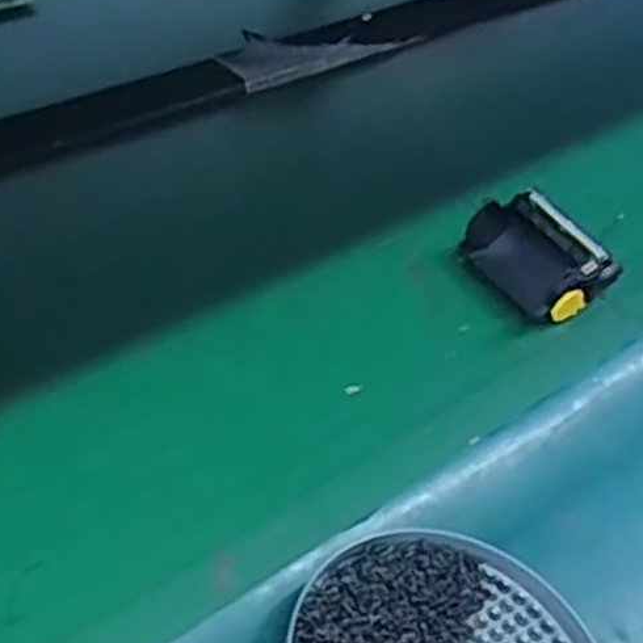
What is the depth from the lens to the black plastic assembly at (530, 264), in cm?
48.9
